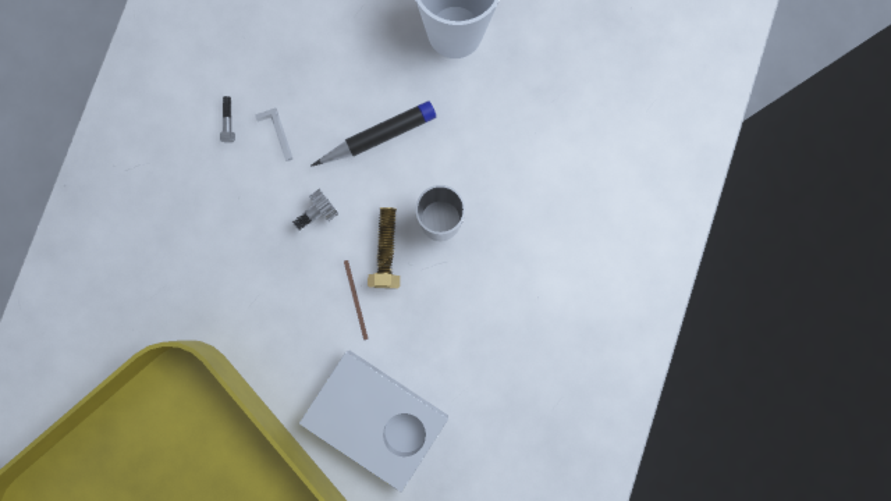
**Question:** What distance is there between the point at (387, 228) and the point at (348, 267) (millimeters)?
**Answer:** 51

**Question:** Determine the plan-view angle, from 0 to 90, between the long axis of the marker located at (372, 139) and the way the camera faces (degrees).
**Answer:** 62

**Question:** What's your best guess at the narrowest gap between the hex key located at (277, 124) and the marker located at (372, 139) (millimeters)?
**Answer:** 19

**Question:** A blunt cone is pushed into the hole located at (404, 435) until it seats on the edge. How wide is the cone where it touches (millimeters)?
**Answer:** 36

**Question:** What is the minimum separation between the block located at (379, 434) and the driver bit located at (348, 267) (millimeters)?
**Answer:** 14

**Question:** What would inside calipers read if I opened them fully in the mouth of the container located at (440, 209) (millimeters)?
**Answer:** 37

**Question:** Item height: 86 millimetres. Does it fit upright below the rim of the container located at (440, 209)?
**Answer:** No

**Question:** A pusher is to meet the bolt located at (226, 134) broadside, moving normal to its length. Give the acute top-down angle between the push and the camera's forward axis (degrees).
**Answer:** 87

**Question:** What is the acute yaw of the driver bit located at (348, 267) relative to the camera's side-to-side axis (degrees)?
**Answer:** 75

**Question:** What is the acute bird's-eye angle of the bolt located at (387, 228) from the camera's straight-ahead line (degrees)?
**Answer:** 0

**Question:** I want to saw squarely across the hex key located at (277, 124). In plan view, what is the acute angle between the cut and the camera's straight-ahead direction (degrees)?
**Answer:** 71

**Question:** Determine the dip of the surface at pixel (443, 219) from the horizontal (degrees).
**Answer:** 0

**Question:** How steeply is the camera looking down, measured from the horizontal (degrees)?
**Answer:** 84

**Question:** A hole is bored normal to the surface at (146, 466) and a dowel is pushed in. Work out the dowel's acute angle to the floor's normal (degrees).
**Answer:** 0

